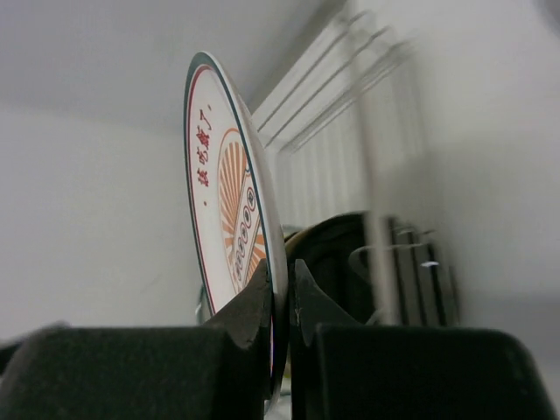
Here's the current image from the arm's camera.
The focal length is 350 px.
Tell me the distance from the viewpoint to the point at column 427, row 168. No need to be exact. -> The camera is 33cm from the point at column 427, row 168.
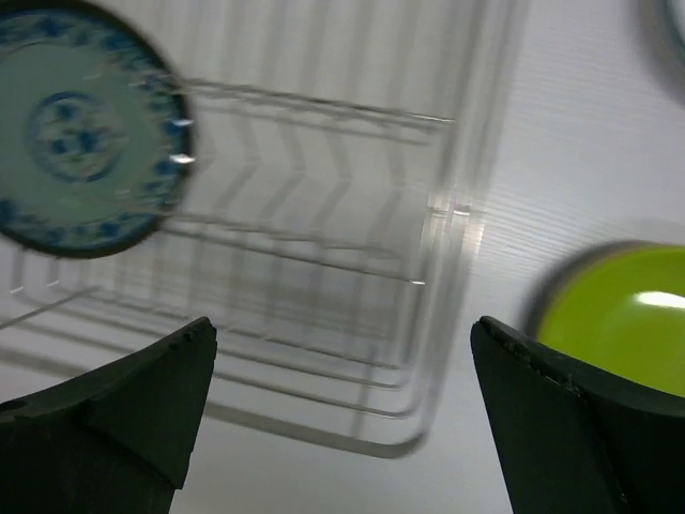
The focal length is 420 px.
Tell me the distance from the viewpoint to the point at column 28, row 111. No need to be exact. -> The camera is 23cm from the point at column 28, row 111.
